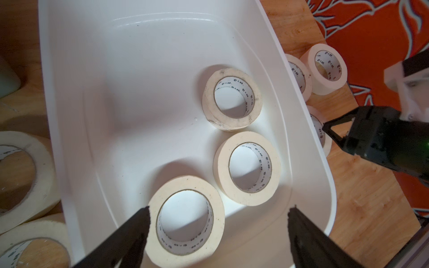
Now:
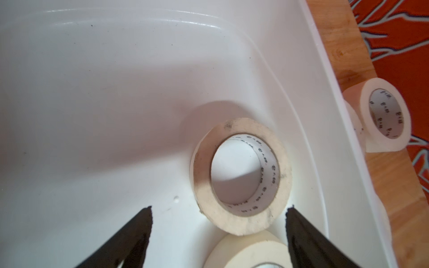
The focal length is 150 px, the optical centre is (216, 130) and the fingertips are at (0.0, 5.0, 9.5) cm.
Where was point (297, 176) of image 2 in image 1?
[266, 100]
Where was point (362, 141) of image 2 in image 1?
[310, 82]
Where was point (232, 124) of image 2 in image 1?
[224, 71]
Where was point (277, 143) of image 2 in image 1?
[252, 81]
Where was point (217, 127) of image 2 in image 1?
[215, 73]
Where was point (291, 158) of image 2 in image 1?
[261, 90]
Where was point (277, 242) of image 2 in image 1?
[255, 132]
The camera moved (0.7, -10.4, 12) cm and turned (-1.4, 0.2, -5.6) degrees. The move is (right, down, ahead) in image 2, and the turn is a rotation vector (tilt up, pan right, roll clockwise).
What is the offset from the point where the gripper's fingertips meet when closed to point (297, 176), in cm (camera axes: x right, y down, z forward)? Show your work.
Match in image 1: (266, 100)
Lens distortion: small, but non-square pixels can throw off triangulation
Depth ≈ 19.7 cm
Right of the camera ≈ 10.7 cm
Down from the camera ≈ 5.7 cm
From the fingertips = (right, down, depth) − fingertips = (10.7, 5.7, 19.7) − (0.0, 5.0, 9.5) = (10.7, 0.7, 10.2) cm
Is that point where the fingertips would close? no
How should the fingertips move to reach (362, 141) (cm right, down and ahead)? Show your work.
Match in image 1: (310, 82)
Lens distortion: small, but non-square pixels can throw off triangulation
Depth ≈ 22.1 cm
Right of the camera = (x − centre x) × depth / focal length = (362 − 216) × 22.1 / 150 = 21.5 cm
Down from the camera = (y − centre y) × depth / focal length = (141 − 130) × 22.1 / 150 = 1.6 cm
From the fingertips = (right, down, depth) − fingertips = (21.5, 1.6, 22.1) − (0.0, 5.0, 9.5) = (21.5, -3.4, 12.6) cm
Is that point where the fingertips would close? no
